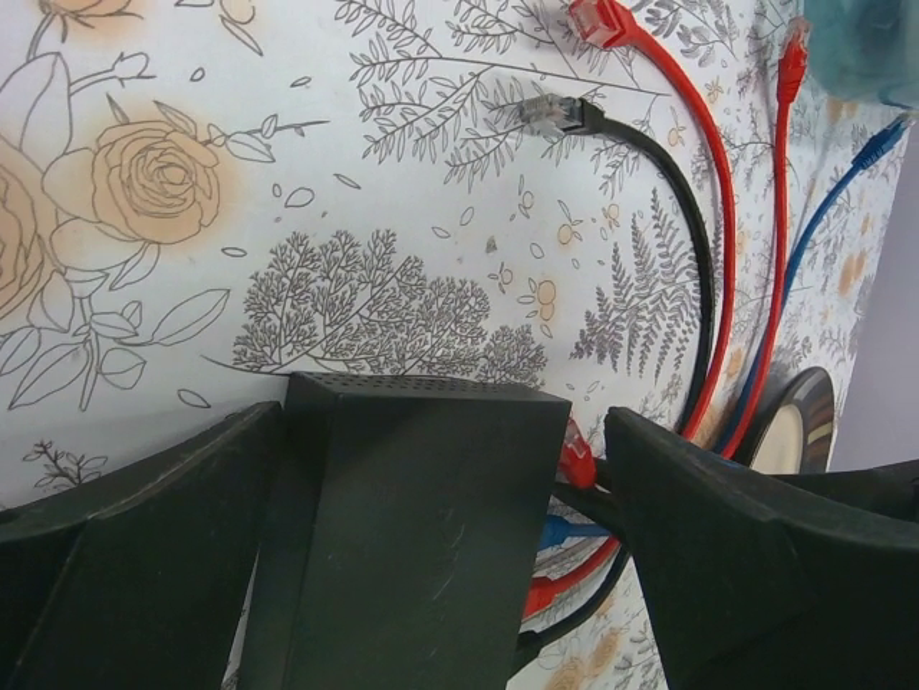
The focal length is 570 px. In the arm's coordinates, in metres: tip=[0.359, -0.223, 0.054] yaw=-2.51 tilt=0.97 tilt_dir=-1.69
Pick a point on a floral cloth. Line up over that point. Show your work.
Floral cloth: at (250, 187)
Going straight down, the gripper lands at: (423, 411)
Offset right in the image ≈ -0.034 m
Offset up in the image ≈ 0.058 m
Image right, in the arm's axes = (cos(yaw), sin(yaw)) = (cos(-2.51), sin(-2.51)) = (-0.807, -0.590)
Image up, in the arm's axes = (-sin(yaw), cos(yaw)) = (0.590, -0.807)
Move = offset right × image right + offset up × image up = -0.034 × (-0.807, -0.590) + 0.058 × (0.590, -0.807) = (0.062, -0.027) m
New position = tip + move = (0.359, -0.223) + (0.062, -0.027) = (0.421, -0.250) m
Distance to move = √(0.062² + (-0.027)²) = 0.068 m
Lined up to begin with (within 0.02 m)? 0.068 ≥ 0.02, so no
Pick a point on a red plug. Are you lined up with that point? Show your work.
Red plug: at (579, 467)
Going straight down, the gripper lands at: (423, 411)
Offset right in the image ≈ 0.086 m
Offset up in the image ≈ -0.045 m
Image right, in the arm's axes = (cos(yaw), sin(yaw)) = (cos(-2.51), sin(-2.51)) = (-0.807, -0.590)
Image up, in the arm's axes = (-sin(yaw), cos(yaw)) = (0.590, -0.807)
Move = offset right × image right + offset up × image up = 0.086 × (-0.807, -0.590) + (-0.045) × (0.590, -0.807) = (-0.096, -0.014) m
New position = tip + move = (0.359, -0.223) + (-0.096, -0.014) = (0.263, -0.237) m
Distance to move = √((-0.096)² + (-0.014)²) = 0.097 m
Lined up (within 0.02 m)? 0.097 ≥ 0.02, so no
